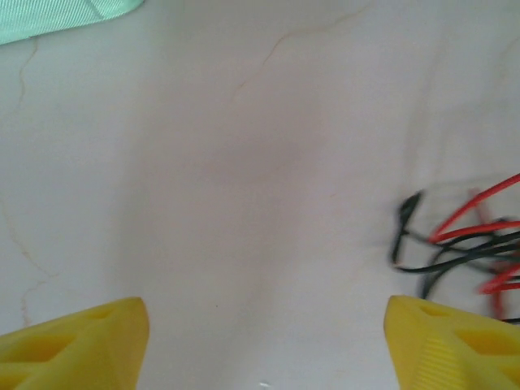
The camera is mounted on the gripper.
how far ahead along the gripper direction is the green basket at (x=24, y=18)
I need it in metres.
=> 0.216 metres.
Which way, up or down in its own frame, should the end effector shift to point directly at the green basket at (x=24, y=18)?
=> Up.
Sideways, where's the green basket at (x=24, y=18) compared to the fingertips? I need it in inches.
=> 7.5 inches to the left.
